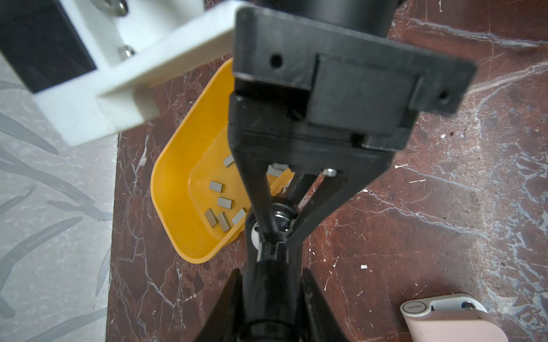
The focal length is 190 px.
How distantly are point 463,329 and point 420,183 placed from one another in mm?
119

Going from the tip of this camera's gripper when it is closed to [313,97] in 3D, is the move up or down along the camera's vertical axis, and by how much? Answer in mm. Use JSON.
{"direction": "up", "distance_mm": 68}

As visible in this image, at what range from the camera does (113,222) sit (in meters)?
0.443

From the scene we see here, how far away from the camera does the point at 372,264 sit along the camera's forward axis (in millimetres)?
218

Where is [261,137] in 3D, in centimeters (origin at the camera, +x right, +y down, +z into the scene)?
(-0.4, -1.0, 6.6)

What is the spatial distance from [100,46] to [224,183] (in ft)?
0.849

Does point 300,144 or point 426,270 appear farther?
point 426,270

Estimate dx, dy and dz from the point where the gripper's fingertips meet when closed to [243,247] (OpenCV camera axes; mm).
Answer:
(-45, 59, 197)

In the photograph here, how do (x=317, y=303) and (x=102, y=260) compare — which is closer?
(x=317, y=303)

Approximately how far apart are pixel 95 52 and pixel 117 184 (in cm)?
50.0

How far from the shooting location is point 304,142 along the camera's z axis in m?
0.068

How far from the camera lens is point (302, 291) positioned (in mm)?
77

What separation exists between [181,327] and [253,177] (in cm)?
38.4

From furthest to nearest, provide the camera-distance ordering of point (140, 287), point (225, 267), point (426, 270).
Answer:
point (140, 287) → point (225, 267) → point (426, 270)

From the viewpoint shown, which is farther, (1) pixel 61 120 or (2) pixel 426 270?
(2) pixel 426 270

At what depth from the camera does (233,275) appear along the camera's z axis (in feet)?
0.283

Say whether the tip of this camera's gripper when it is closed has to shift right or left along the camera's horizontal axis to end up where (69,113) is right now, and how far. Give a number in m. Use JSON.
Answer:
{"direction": "left", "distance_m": 0.072}

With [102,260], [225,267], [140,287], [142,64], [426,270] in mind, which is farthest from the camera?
[102,260]

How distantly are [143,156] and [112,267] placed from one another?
245mm

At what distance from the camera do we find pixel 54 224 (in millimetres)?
391

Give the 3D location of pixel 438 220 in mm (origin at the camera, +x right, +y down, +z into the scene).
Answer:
(170, 48, 197)

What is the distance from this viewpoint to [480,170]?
0.186 m

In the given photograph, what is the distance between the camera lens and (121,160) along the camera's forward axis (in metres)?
0.452

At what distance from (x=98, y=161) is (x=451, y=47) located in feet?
2.197

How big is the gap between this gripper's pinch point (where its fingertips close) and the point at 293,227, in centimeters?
2.9

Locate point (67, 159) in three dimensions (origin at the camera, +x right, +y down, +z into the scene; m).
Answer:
(-0.445, -0.022, 0.415)

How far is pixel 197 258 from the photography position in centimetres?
24.3
